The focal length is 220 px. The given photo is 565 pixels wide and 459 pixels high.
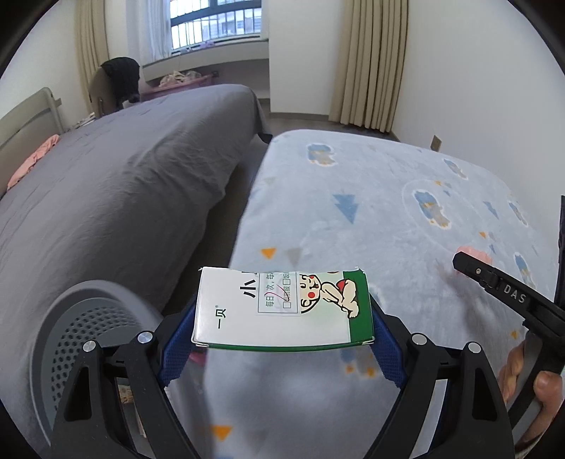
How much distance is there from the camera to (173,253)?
452 millimetres

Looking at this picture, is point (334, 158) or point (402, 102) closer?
point (334, 158)

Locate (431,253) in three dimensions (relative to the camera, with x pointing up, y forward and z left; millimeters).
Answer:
(-21, 221, -183)

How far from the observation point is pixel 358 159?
36.2cm

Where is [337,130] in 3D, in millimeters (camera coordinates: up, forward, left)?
(844, 1548, -429)

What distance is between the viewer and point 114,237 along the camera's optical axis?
0.934 ft

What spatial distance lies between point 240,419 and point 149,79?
2741 mm

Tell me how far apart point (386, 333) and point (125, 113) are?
4.102ft

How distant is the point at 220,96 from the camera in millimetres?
663

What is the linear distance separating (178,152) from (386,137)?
1.673 m

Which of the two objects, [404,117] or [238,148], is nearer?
[238,148]

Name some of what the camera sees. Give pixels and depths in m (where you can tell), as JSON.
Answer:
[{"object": "bed", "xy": [123, 176], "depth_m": 0.317}, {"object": "grey waste bin", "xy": [70, 338]}, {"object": "flattened cardboard box", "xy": [282, 309], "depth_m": 0.090}]

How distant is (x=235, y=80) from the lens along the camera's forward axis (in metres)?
1.915

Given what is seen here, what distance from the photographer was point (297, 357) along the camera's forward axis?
154mm

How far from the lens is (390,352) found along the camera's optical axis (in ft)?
0.229

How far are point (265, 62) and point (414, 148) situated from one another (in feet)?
6.957

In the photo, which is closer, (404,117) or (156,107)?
(156,107)

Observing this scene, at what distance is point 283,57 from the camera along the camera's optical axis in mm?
1313
